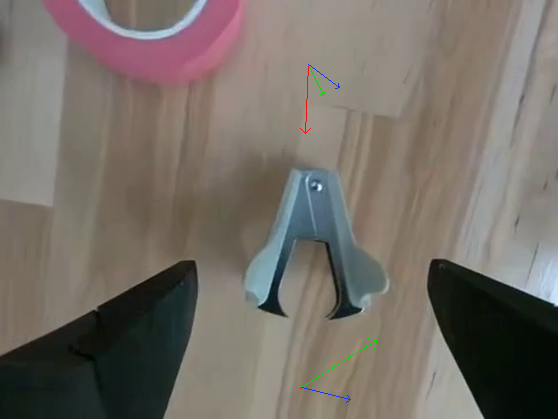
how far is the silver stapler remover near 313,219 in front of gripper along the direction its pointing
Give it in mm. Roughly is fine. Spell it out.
thirty-three millimetres
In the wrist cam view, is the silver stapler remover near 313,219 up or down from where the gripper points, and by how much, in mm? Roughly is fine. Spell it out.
four millimetres up
